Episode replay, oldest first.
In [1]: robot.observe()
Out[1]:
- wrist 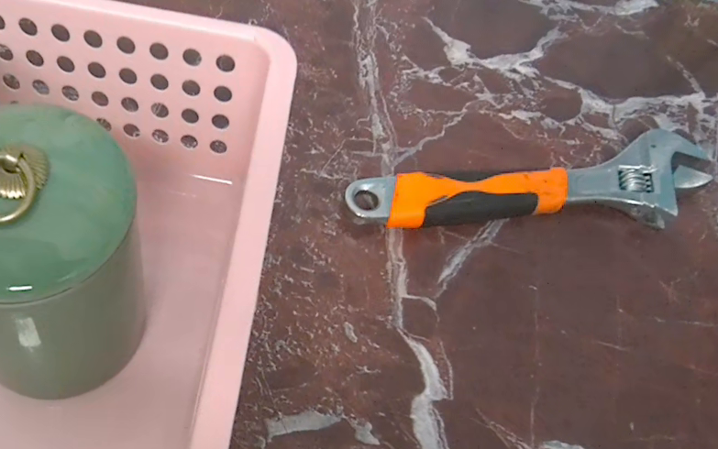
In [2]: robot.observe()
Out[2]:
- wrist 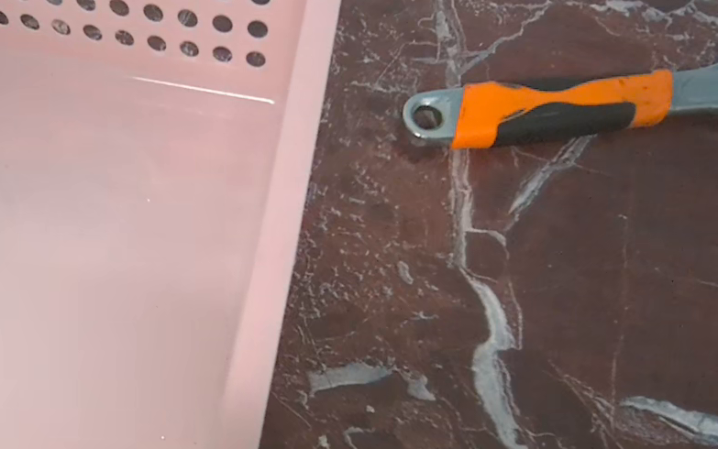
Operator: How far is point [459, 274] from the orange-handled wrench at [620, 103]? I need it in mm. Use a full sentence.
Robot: A straight line from point [459, 274] to the orange-handled wrench at [620, 103] would be 102 millimetres long.
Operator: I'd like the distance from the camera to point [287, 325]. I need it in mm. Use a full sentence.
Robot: Measured from the camera, point [287, 325] is 252 millimetres away.
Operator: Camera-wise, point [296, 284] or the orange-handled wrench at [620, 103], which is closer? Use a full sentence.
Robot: Of point [296, 284] and the orange-handled wrench at [620, 103], the lower depth value goes to point [296, 284].
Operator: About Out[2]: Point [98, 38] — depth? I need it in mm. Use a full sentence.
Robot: The photo places point [98, 38] at a depth of 274 millimetres.
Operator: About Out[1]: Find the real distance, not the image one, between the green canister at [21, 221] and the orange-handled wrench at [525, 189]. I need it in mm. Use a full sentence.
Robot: The green canister at [21, 221] and the orange-handled wrench at [525, 189] sit about 255 millimetres from each other.
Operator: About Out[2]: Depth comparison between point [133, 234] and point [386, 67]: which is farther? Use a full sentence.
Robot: Between point [133, 234] and point [386, 67], the more distant from the lens is point [386, 67].
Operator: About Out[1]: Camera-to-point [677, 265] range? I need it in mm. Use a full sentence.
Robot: The scene depth at point [677, 265] is 370 millimetres.
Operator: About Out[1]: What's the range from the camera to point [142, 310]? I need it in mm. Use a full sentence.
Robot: From the look of it, point [142, 310] is 252 millimetres from the camera.
